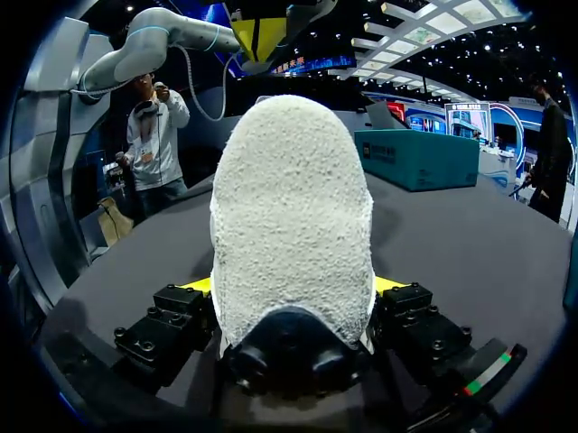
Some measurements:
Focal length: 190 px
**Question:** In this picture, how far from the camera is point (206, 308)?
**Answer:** About 74 millimetres.

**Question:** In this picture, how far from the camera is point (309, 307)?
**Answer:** About 62 millimetres.

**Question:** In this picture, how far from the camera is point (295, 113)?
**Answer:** About 71 millimetres.

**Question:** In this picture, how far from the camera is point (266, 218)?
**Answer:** About 67 millimetres.

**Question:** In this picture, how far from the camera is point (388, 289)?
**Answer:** About 78 millimetres.

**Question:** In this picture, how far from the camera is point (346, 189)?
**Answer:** About 71 millimetres.

